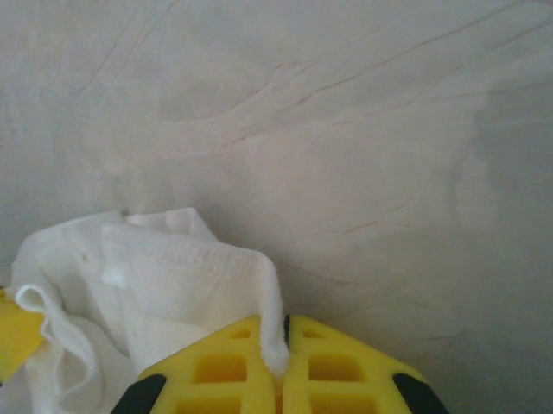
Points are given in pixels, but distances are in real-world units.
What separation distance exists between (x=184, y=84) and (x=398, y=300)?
3.56 inches

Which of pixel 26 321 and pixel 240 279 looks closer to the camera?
pixel 240 279

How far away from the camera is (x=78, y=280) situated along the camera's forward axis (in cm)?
15.3

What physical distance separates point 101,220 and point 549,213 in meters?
0.15

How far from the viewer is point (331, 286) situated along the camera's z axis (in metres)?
0.09

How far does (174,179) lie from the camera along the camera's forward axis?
121mm

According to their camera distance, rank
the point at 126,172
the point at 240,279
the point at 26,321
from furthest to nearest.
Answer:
the point at 26,321 → the point at 126,172 → the point at 240,279

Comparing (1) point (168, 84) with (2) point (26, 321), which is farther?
(2) point (26, 321)

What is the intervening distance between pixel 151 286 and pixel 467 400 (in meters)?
0.10

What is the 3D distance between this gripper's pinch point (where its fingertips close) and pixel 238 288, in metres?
0.02

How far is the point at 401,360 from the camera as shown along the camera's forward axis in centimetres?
8.1

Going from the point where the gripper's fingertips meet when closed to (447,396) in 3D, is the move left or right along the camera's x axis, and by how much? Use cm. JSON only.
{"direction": "right", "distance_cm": 3.8}

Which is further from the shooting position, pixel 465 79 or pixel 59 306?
pixel 59 306

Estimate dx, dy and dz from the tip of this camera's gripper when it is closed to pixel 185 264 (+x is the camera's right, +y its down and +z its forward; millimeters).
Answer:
(-29, -17, 15)

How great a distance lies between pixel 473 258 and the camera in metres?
0.07

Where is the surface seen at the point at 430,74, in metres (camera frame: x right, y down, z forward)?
(0.032, -0.027, 0.068)

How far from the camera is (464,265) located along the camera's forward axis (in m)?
0.07

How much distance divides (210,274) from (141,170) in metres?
0.06

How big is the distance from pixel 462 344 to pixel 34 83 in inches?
8.52

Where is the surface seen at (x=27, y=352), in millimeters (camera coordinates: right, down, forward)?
(-121, 71, 166)

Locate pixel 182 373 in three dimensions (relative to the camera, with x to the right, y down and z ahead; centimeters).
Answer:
(-1.7, 3.2, 6.4)

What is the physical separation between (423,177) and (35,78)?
0.20 m

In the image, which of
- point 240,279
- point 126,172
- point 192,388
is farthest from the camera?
point 126,172

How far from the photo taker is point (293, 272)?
0.10 metres

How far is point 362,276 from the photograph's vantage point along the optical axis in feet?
0.28

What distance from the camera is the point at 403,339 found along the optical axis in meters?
0.08

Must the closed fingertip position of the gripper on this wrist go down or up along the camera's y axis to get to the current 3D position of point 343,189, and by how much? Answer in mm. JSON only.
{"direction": "up", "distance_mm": 40}
